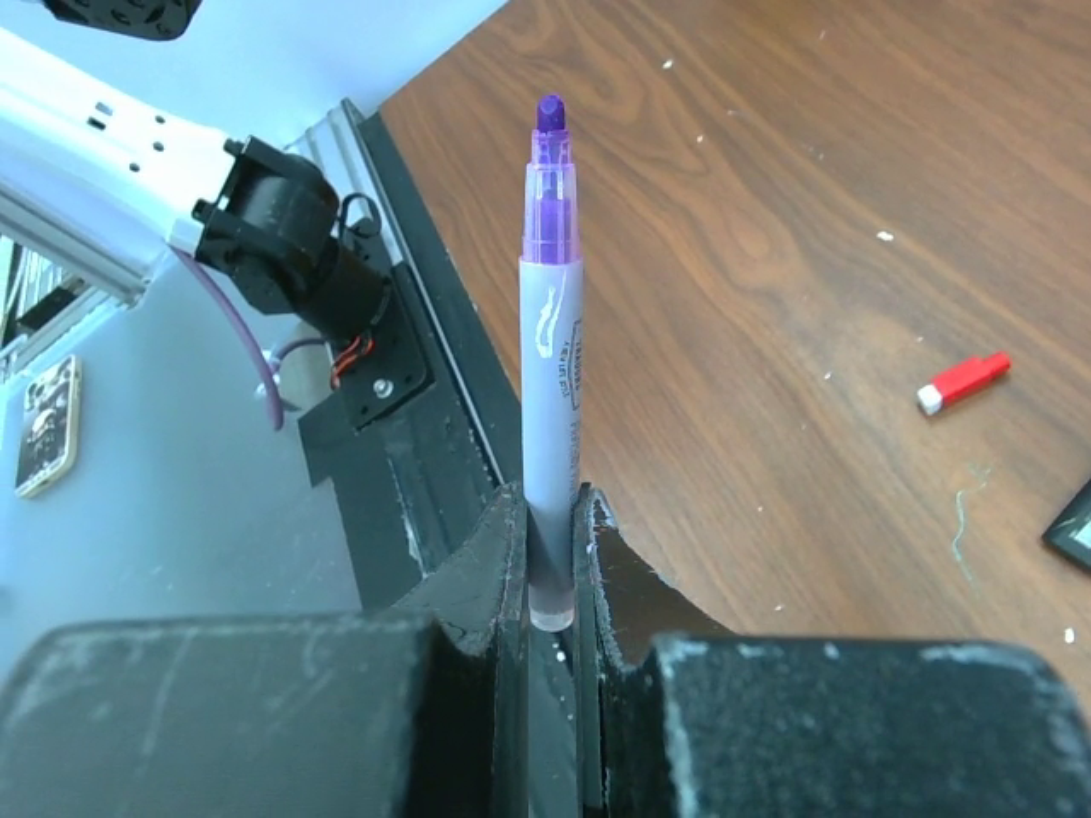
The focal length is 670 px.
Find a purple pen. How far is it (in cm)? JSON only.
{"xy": [551, 264], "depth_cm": 11.2}
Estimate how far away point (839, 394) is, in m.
0.341
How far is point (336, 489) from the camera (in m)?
0.466
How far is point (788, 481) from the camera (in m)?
0.336
